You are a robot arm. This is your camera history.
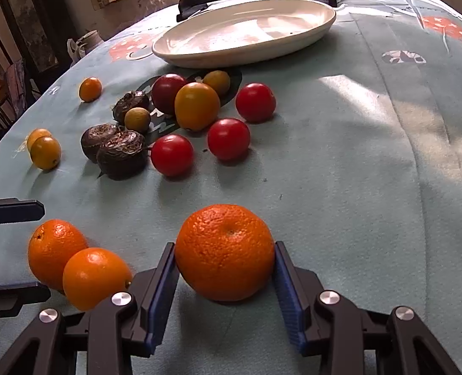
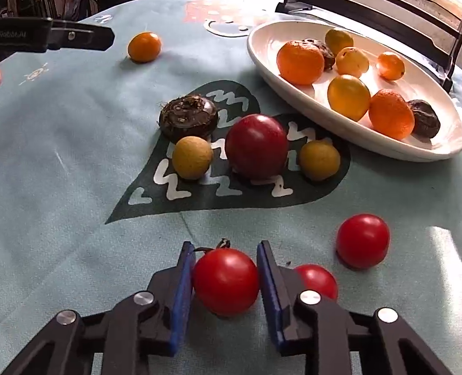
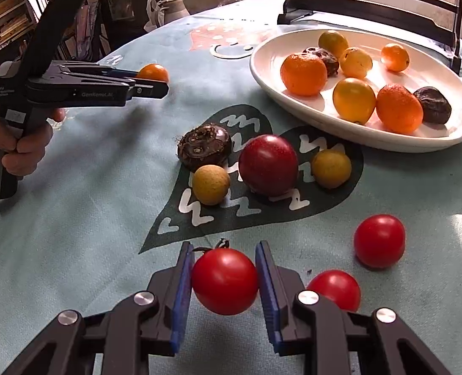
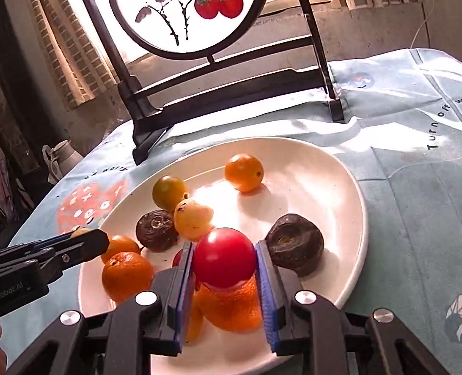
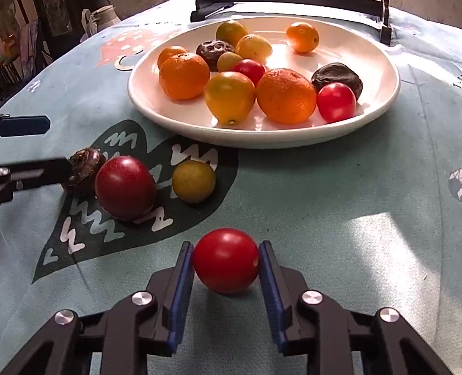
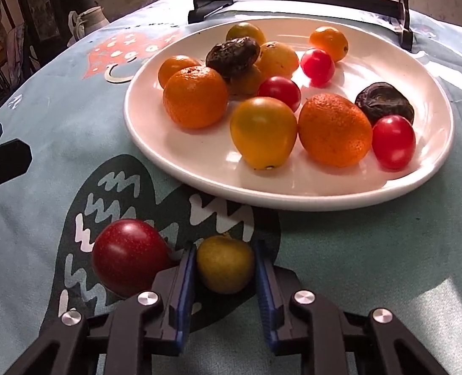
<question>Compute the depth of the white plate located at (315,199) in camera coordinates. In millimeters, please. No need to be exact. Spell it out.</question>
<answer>one hundred one millimetres</answer>
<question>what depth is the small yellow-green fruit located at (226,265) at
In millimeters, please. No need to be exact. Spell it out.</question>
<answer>one hundred six millimetres</answer>
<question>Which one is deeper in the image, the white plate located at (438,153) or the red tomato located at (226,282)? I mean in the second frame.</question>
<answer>the white plate</answer>
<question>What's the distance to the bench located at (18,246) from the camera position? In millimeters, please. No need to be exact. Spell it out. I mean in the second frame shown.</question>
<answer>one hundred twenty millimetres</answer>
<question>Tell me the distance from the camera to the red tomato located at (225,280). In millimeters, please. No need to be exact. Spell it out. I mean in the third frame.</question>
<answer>ninety-eight millimetres</answer>
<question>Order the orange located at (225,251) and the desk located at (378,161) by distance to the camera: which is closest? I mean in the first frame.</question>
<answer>the orange</answer>
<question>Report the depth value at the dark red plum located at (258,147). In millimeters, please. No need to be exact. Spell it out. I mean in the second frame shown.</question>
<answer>one hundred forty-five millimetres</answer>
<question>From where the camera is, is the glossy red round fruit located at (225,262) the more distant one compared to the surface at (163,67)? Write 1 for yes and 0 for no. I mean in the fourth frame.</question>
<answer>0</answer>
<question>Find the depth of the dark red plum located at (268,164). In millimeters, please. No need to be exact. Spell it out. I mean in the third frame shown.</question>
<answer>one hundred fifty-five millimetres</answer>
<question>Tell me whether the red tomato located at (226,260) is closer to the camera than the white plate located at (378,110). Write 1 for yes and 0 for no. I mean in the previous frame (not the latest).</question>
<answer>1</answer>
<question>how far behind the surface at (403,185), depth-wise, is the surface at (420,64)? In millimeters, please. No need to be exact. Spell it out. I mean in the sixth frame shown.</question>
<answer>sixty-eight millimetres</answer>
